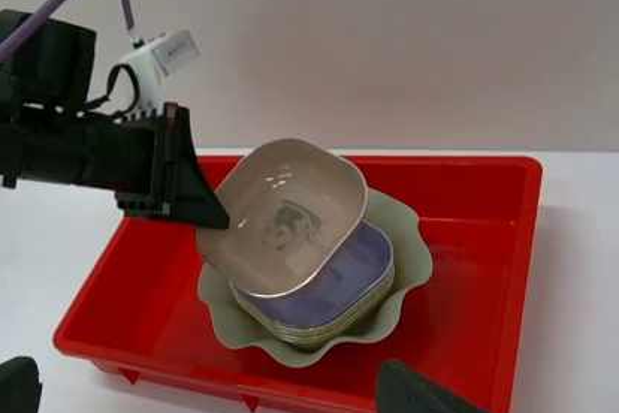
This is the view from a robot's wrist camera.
[INFO] distance, fingertips to the small white plug at pixel (165, 51): 391 millimeters
